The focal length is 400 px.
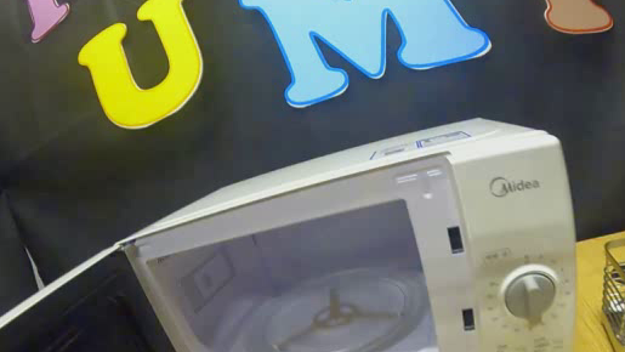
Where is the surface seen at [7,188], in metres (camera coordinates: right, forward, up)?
(-0.790, 0.836, 0.023)

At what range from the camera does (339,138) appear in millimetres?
624

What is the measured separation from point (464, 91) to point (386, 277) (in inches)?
13.16

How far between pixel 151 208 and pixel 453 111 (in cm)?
59.0

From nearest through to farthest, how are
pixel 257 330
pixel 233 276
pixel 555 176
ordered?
pixel 555 176 → pixel 257 330 → pixel 233 276

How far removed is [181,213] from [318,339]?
221 mm

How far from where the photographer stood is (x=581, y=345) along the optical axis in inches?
12.39

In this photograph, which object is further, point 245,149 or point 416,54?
point 245,149

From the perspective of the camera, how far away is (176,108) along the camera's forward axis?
700 millimetres

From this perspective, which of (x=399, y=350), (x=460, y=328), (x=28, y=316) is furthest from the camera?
(x=399, y=350)

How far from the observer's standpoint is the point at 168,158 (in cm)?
72.1

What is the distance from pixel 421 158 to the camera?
0.890 feet

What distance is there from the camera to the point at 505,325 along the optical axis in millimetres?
253

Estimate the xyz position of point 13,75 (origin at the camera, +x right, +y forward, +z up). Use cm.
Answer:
(-74.8, 81.4, 37.7)

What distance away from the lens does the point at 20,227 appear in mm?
841

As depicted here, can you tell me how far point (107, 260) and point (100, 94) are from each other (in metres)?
0.60

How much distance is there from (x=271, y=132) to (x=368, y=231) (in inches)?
9.54

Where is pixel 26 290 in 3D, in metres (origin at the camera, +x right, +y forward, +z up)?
(-0.739, 0.794, -0.291)

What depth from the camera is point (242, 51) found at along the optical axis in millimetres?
647

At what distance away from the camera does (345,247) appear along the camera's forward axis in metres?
0.58

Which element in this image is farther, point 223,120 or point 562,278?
point 223,120

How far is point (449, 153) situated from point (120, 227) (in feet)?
2.40

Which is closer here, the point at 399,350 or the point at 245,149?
the point at 399,350
